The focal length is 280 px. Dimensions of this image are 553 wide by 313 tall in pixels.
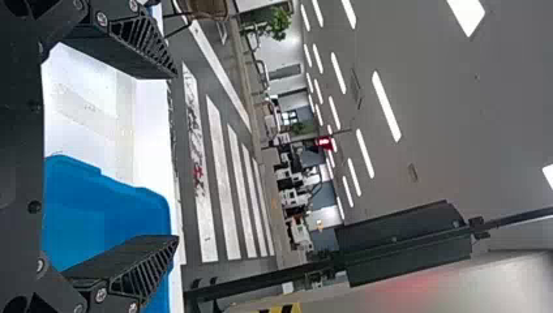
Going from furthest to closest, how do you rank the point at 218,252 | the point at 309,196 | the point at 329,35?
the point at 309,196
the point at 329,35
the point at 218,252

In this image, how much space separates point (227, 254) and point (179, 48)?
246.8 cm

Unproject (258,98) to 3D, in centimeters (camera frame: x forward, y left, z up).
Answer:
(727.4, 56.5, 145.7)

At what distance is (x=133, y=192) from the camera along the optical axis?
16.07 inches

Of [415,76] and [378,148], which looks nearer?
[415,76]

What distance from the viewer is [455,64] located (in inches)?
107.35

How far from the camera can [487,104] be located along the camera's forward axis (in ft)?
7.99

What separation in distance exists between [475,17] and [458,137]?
1212 millimetres

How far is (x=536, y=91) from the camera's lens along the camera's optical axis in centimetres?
193.7

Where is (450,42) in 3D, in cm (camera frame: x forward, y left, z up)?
(272.6, -164.7, 109.7)

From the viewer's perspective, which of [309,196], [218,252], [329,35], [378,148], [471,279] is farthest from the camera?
[309,196]

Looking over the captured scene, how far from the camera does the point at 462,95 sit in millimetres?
2738

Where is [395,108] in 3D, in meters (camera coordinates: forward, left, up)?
(4.386, -1.784, 0.720)

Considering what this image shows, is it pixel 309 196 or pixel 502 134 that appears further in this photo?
pixel 309 196

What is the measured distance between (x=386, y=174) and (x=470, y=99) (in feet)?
9.93

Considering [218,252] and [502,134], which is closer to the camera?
[502,134]

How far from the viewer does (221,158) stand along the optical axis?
3.92m

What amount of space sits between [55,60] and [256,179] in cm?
592.2

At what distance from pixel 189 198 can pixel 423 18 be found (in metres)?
3.11

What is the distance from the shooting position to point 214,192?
10.947ft

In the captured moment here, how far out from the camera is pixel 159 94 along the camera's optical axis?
73.6cm

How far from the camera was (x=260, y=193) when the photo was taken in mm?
6327

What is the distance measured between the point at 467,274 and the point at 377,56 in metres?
3.56
